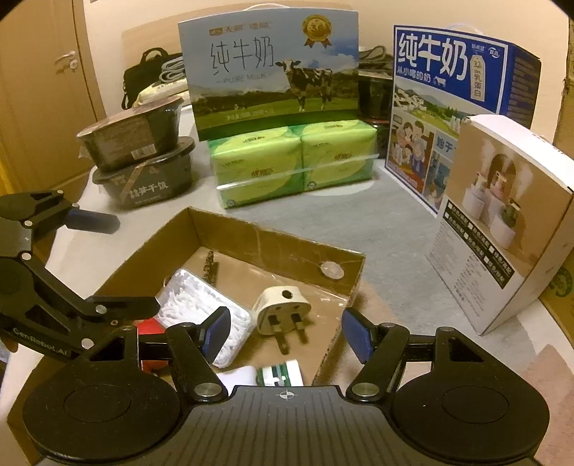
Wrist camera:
The distance between the lens and point 338,28 is 11.8 inches.
The distance between the lens and point 156,45 is 37.9 inches.
The distance between the lens and point 78,269 is 13.0 inches.
The distance between the lens and point 236,32 is 11.0 inches.
The distance between the lens and point 357,174 is 16.6 inches.
The distance between the lens and point 431,230 is 13.4 inches.
Looking through the camera, point 371,371 is about 2.6 inches away.
distance from point 431,230 to point 236,32 is roughly 15.5 inches
